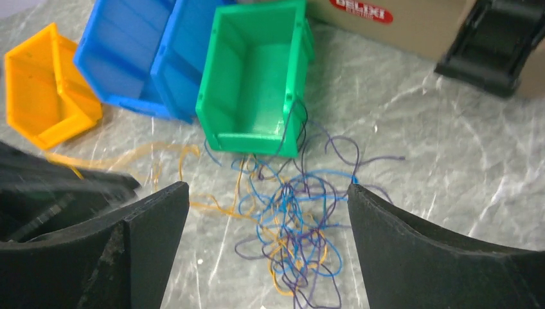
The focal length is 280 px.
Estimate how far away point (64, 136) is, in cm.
46.8
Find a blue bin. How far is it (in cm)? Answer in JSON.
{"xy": [142, 48], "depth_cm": 45.8}
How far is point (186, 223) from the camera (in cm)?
39.9
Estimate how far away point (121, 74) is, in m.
0.433
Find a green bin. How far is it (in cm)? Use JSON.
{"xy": [259, 56], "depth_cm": 41.4}
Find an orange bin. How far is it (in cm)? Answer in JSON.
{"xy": [53, 109], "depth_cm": 52.0}
